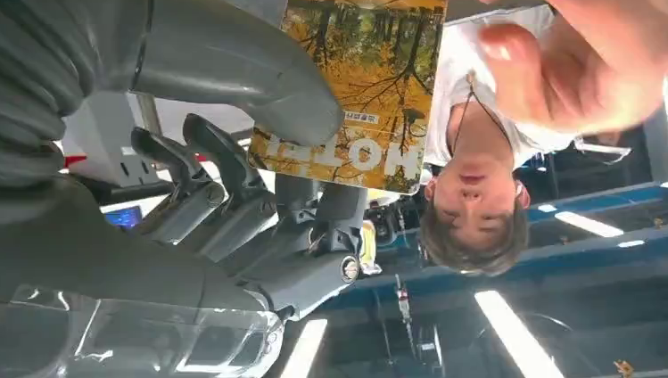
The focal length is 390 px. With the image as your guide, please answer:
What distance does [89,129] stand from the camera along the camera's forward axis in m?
1.229

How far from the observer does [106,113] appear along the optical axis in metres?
1.275

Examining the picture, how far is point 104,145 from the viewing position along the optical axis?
1.229 m

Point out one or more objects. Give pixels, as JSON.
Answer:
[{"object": "card", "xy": [355, 73]}]

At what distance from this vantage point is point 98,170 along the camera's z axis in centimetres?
124.3

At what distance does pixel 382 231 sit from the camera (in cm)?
225.8
